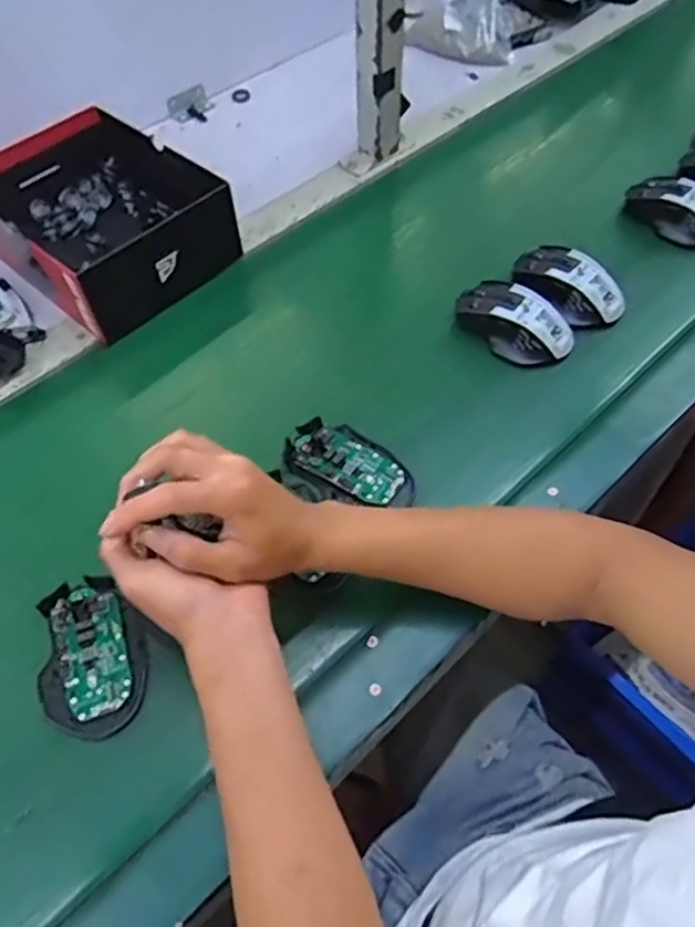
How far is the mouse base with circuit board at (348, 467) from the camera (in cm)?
59.4
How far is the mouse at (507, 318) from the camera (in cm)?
66.6
